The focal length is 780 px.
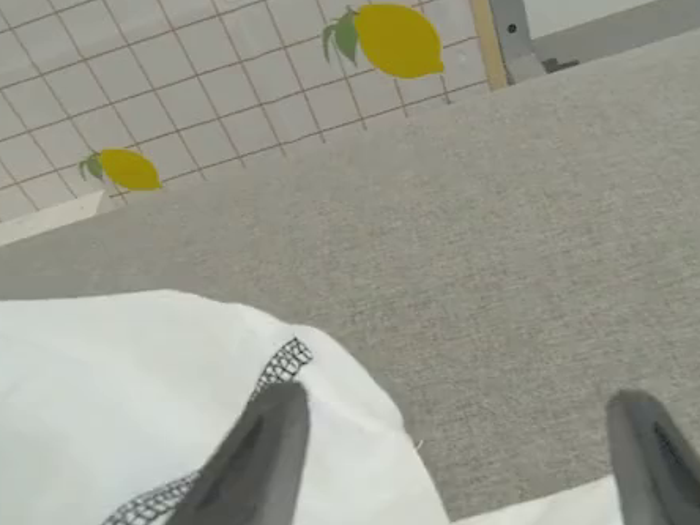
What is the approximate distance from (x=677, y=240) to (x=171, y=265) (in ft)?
0.621

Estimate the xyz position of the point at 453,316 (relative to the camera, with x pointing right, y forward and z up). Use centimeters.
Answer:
(3.1, 23.0, -1.6)

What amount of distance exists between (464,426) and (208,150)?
0.747 m

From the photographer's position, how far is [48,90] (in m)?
0.860

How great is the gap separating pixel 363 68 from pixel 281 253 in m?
0.588

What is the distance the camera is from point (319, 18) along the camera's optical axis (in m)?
0.813

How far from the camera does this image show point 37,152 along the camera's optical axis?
35.44 inches

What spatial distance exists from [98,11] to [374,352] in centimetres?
68.9

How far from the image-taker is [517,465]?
0.588 ft

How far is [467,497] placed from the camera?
17.7cm

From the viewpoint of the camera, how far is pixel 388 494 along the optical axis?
174 mm

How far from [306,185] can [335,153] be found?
0.087 ft

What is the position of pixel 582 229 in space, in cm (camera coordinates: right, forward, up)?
(7.4, 24.3, 1.0)

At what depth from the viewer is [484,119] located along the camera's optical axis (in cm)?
33.1

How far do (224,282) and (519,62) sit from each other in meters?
0.796

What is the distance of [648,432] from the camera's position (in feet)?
0.304

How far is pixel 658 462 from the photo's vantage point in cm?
8.8

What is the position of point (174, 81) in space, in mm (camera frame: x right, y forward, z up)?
(-179, 853, 186)
